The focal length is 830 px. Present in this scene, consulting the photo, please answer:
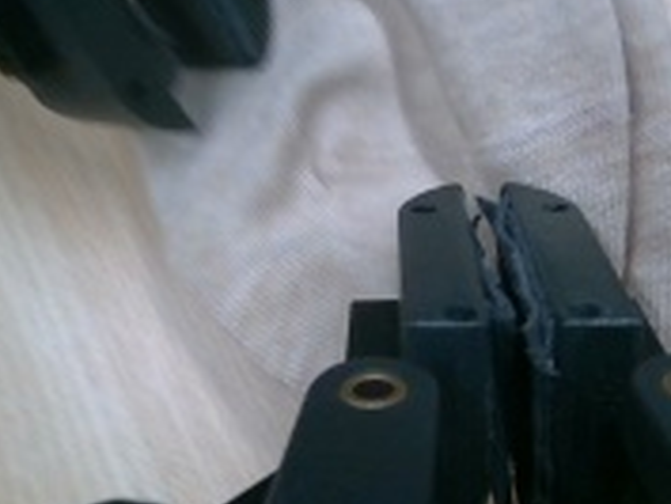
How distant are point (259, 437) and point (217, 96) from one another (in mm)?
52

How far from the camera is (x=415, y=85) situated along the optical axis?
4.25 inches

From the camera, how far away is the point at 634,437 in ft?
0.195

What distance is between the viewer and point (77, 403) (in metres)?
0.135

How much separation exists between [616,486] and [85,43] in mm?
83

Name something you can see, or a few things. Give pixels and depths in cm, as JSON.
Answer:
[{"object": "cloth", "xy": [464, 66], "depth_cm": 10.3}]

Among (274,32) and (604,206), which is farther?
(274,32)

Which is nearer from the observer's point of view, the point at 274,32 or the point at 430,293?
the point at 430,293

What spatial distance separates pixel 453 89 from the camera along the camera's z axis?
4.09 inches

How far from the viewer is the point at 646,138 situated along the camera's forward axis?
98 mm

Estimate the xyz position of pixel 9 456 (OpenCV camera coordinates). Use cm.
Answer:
(-5.0, 3.1, 13.5)

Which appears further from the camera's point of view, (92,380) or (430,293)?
(92,380)

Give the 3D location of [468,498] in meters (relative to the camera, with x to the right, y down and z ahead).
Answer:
(0.011, 0.020, 0.067)

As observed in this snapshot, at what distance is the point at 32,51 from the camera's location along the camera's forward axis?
10.8 cm

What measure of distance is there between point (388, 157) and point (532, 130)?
0.070ft

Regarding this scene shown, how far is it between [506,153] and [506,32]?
0.015 metres

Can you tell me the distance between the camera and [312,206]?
0.375 ft

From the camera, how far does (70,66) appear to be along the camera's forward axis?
11.0 cm
